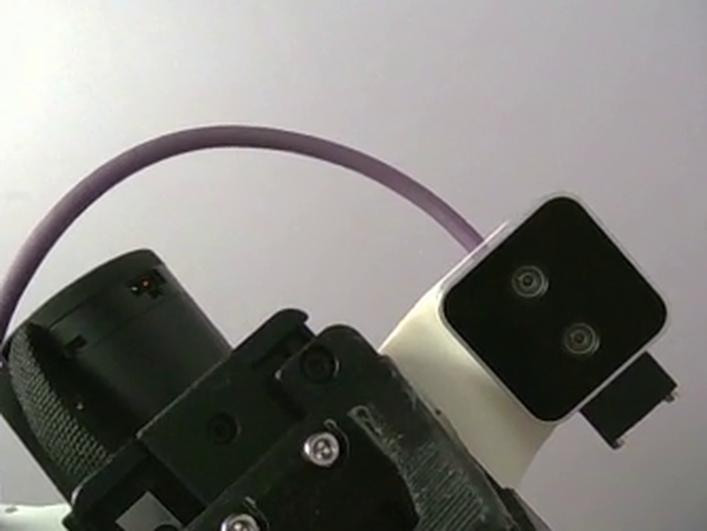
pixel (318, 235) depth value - 726 millimetres
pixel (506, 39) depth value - 747 millimetres
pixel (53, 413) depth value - 233 millimetres
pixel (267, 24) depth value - 722 millimetres
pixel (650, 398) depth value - 187 millimetres
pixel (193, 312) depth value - 258 millimetres
